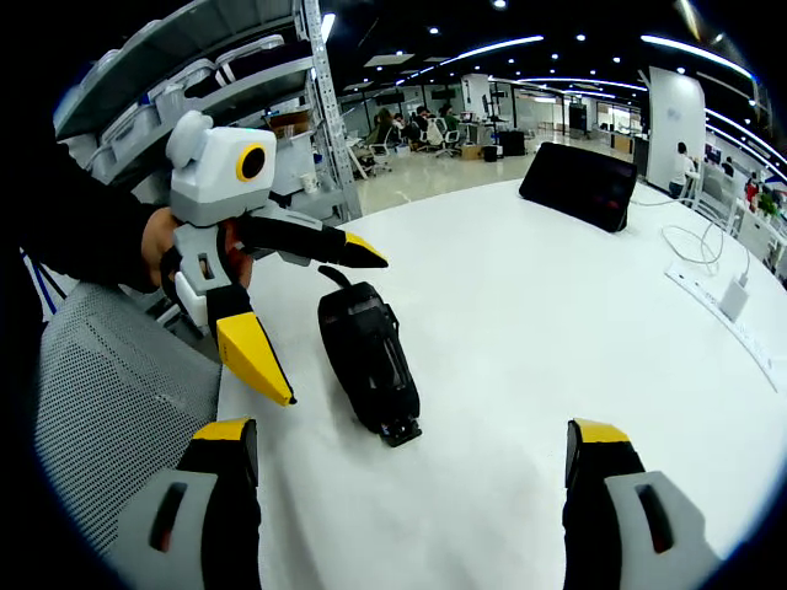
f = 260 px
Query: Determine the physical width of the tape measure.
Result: 0.044 meters
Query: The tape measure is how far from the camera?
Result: 0.146 meters
